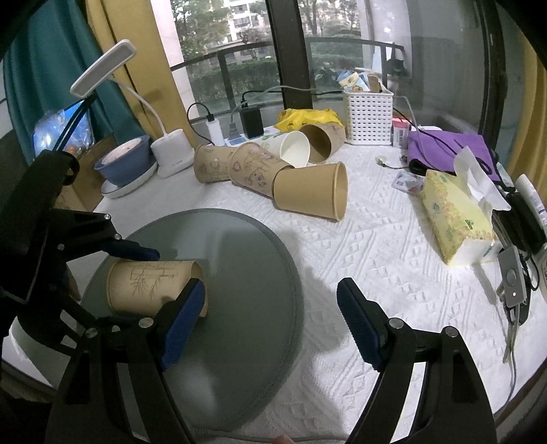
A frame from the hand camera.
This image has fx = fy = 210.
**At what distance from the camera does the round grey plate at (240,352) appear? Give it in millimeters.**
153 millimeters.

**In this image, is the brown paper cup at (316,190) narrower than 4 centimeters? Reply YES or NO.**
NO.

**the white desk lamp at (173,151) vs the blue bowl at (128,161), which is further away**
The white desk lamp.

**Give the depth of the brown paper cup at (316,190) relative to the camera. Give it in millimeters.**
219 millimeters.

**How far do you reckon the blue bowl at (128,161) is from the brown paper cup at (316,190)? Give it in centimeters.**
40.8 centimeters.

